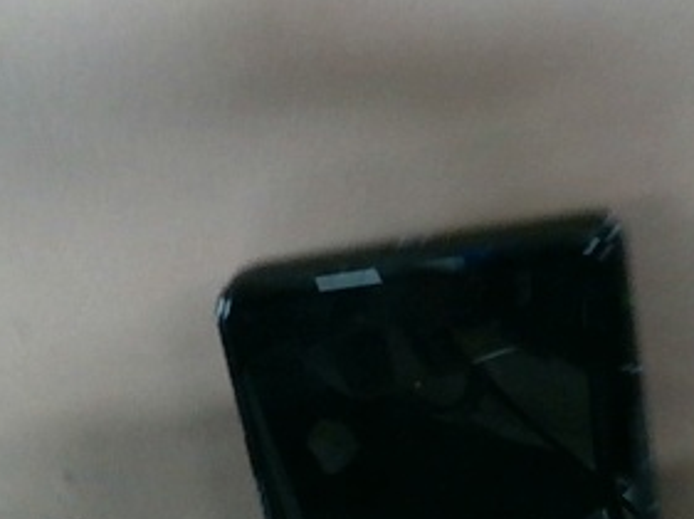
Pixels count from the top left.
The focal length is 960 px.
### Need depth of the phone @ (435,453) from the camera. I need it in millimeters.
Around 175 mm.

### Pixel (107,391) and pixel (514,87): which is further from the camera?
Farther: pixel (107,391)

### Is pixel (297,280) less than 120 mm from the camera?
No.

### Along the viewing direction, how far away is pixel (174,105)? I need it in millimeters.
The camera is 162 mm from pixel (174,105).

